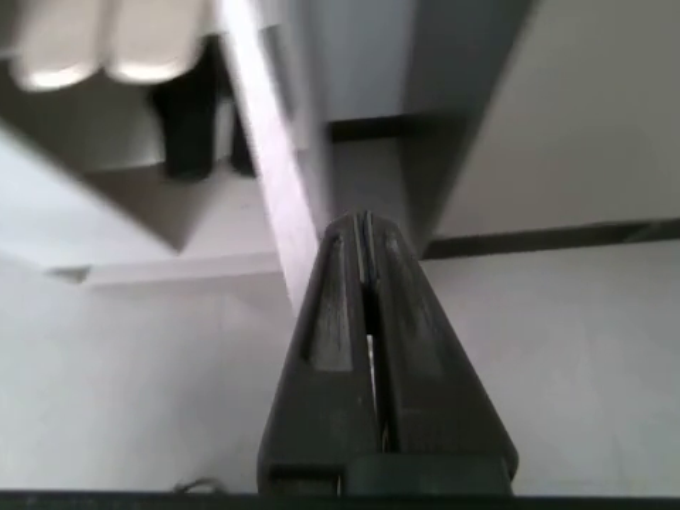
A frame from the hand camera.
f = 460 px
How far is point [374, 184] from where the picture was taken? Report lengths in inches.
41.9 inches
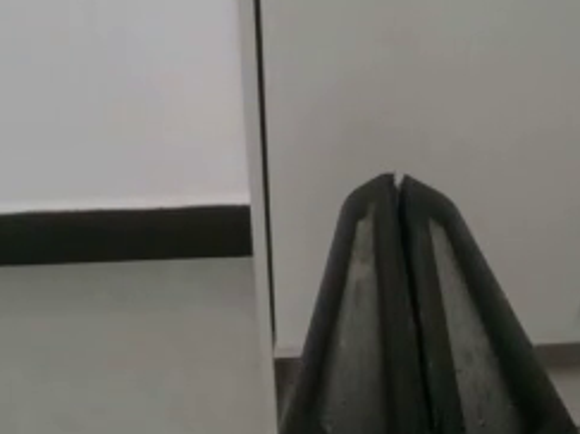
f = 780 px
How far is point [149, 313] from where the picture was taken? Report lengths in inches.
34.4 inches
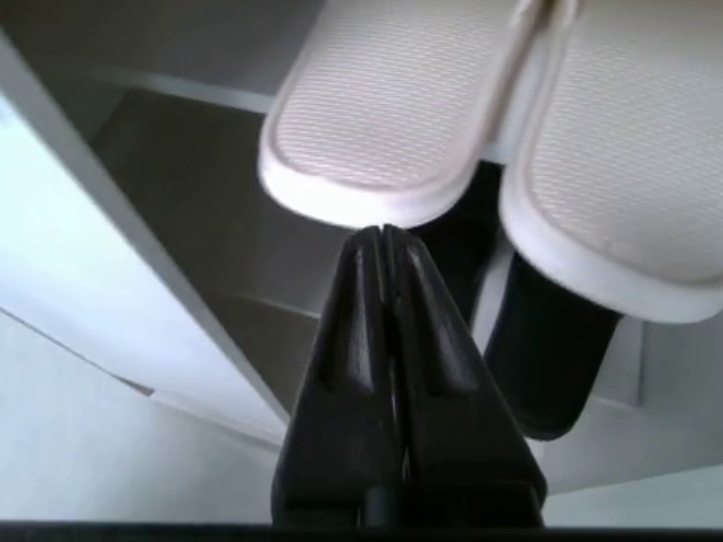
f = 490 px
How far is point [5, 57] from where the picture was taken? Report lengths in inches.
7.7 inches
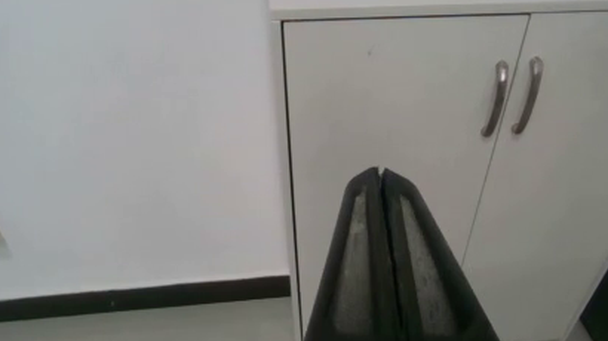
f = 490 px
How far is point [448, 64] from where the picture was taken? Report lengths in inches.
20.2 inches
